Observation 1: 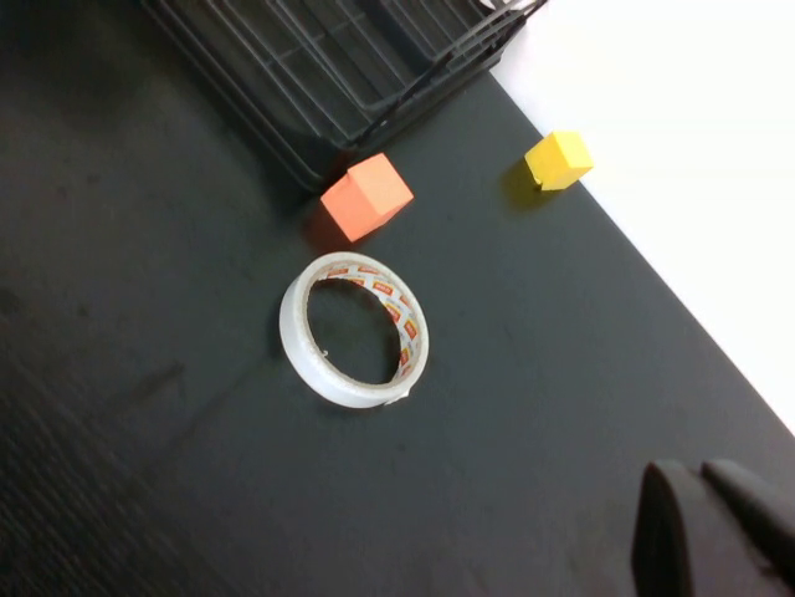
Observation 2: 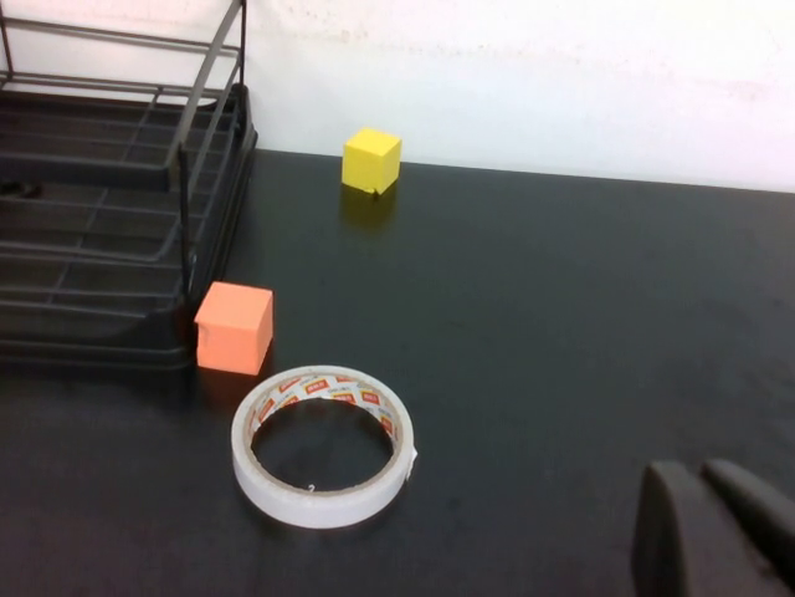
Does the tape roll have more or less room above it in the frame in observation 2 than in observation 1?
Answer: More.
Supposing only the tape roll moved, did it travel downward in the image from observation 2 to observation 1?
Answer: No.
